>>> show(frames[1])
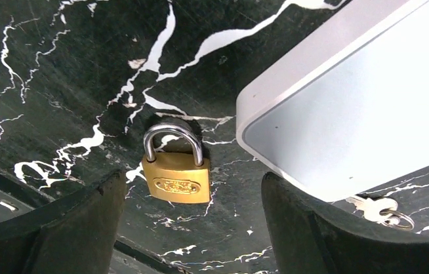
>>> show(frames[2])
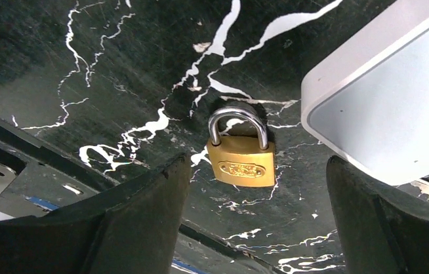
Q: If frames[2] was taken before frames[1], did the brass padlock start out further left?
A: no
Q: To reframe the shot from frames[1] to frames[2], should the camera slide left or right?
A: left
